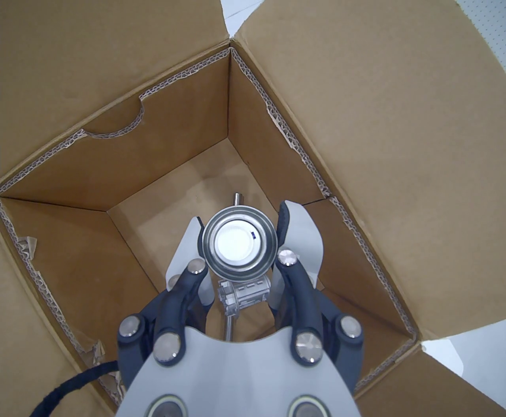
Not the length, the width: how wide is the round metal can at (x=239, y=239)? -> Maybe 4.0cm.
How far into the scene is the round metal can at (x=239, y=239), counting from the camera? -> 10.4cm or so.
